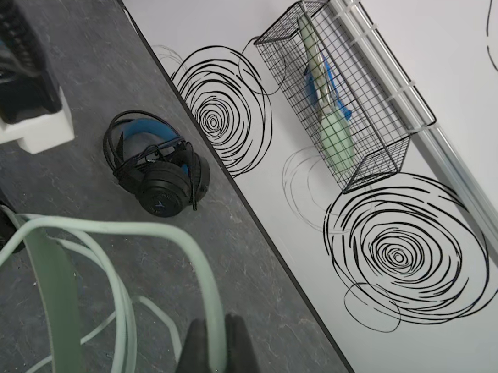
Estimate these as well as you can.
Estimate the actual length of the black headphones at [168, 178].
around 23.7 cm

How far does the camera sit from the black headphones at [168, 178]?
around 53.2 cm

